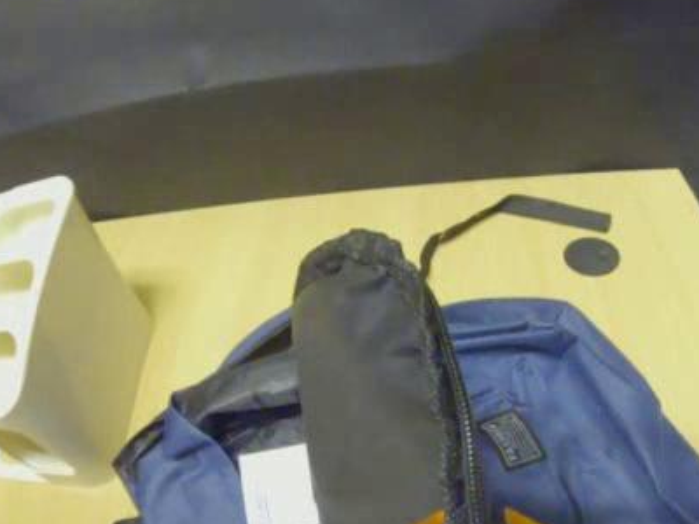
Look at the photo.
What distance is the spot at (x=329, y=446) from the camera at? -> 17.7 cm
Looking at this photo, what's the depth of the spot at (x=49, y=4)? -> 54.4 cm
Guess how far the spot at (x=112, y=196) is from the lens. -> 74.6 cm
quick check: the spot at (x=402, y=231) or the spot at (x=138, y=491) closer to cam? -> the spot at (x=138, y=491)
